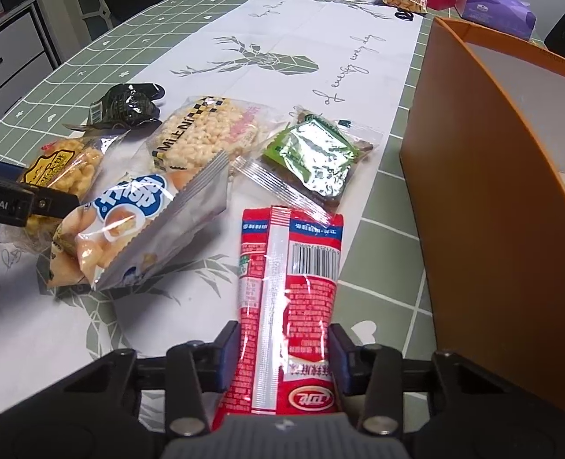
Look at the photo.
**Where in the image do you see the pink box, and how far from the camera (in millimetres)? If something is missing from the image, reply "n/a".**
n/a

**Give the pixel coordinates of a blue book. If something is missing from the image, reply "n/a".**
n/a

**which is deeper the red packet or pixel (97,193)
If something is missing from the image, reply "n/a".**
pixel (97,193)

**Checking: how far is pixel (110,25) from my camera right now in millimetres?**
1314 millimeters

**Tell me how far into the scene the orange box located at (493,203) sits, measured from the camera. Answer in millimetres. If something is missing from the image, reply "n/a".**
113 millimeters

